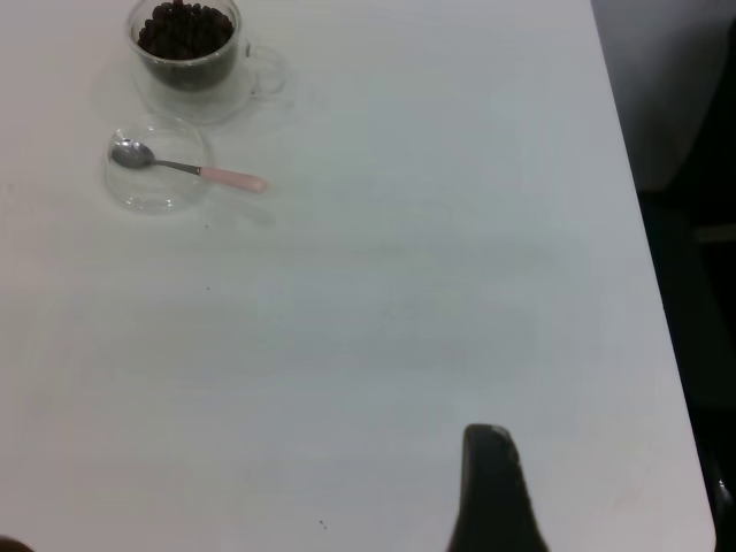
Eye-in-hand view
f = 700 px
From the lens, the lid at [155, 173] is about 55 cm away.
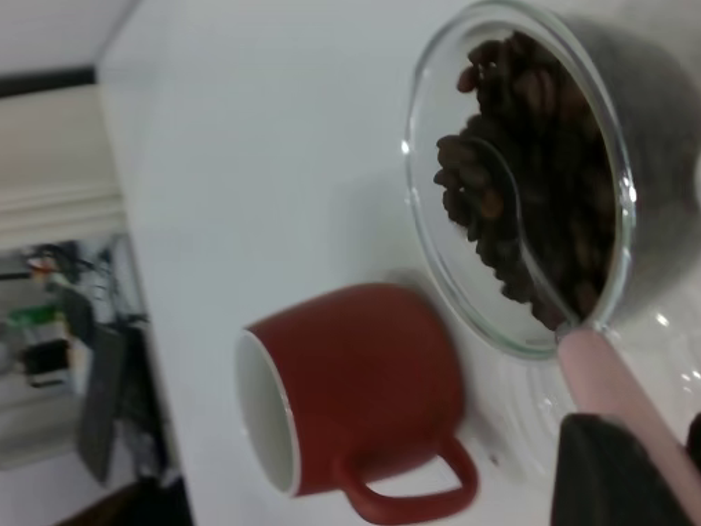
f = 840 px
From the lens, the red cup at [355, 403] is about 36 cm away.
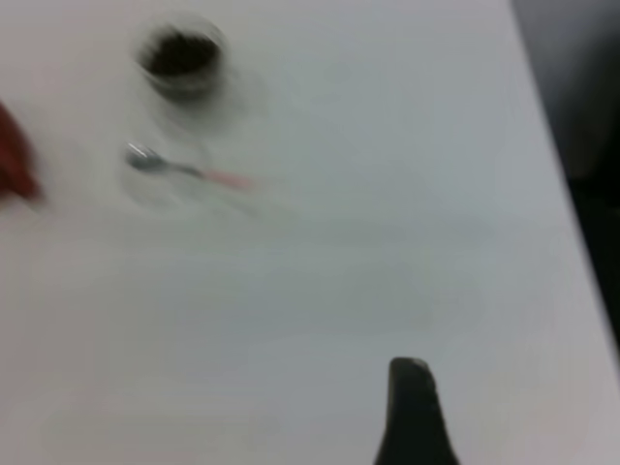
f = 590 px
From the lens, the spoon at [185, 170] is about 57 cm away.
